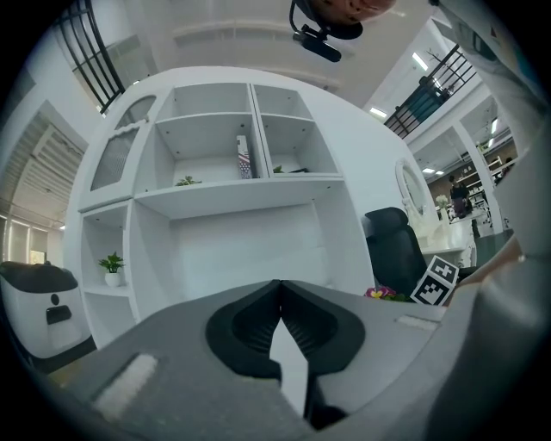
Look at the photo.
Query: Looking at this photo, what's the depth of point x=320, y=193? A rough figure will do.
Result: Around 543 mm
Query: How far is point x=252, y=202 from where the picture was taken? A rough figure will do.
Result: Around 500 mm
Query: Point x=201, y=245 is how far from the camera? A rough figure will do.
Result: Around 515 mm
Query: is point x=274, y=195 nearer to camera compared to point x=218, y=192
Result: No
